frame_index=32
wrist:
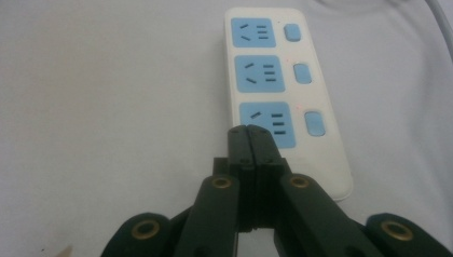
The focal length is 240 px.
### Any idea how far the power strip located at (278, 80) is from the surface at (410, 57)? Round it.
16 centimeters.

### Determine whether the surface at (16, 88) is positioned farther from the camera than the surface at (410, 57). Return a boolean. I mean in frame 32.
False

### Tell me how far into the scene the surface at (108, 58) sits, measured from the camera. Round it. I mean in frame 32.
21 centimeters.

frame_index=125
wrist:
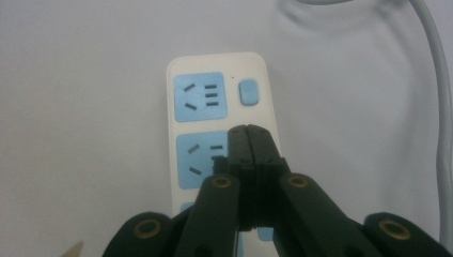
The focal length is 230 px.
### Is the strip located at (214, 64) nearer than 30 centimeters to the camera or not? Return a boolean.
True

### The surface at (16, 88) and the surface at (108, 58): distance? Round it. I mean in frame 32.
7 centimeters.

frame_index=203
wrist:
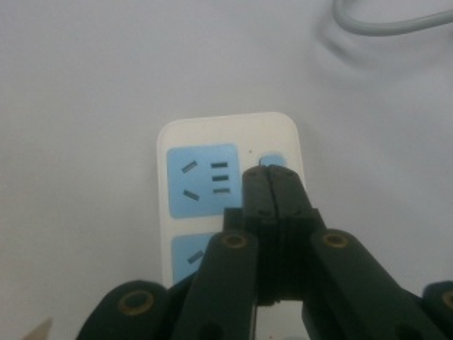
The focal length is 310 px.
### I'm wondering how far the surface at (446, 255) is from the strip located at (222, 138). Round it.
14 centimeters.

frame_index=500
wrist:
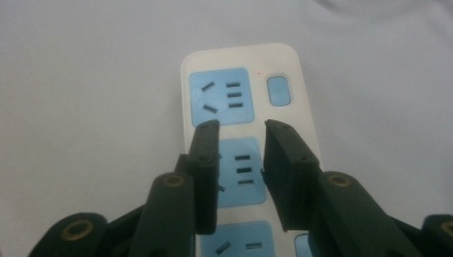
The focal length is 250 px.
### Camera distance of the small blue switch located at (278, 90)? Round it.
14 centimeters.

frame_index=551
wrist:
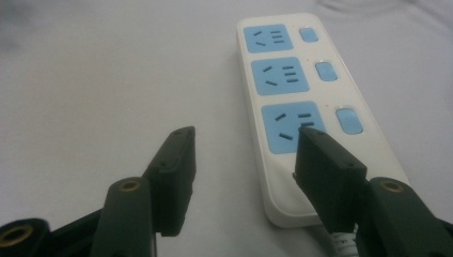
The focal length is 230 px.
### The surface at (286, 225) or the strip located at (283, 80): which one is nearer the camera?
The surface at (286, 225).

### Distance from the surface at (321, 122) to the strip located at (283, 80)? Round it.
4 centimeters.

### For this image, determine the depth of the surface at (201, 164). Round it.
16 centimeters.

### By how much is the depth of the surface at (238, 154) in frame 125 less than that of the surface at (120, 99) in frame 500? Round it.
9 centimeters.

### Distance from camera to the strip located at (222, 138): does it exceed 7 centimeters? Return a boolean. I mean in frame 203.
True

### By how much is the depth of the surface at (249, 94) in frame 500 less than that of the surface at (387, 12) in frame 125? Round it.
8 centimeters.

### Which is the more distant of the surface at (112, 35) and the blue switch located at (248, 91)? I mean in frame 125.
The surface at (112, 35).

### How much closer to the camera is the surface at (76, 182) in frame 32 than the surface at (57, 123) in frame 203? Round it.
3 centimeters.

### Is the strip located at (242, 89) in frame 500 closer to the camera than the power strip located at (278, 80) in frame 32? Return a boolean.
True

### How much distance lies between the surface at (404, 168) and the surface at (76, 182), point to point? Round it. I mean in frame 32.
24 centimeters.

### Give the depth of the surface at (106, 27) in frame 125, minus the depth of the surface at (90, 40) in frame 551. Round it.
-4 centimeters.

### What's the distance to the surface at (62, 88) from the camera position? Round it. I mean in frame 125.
18 centimeters.

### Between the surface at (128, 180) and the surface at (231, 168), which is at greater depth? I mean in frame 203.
The surface at (128, 180).

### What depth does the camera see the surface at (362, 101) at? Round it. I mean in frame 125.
20 centimeters.

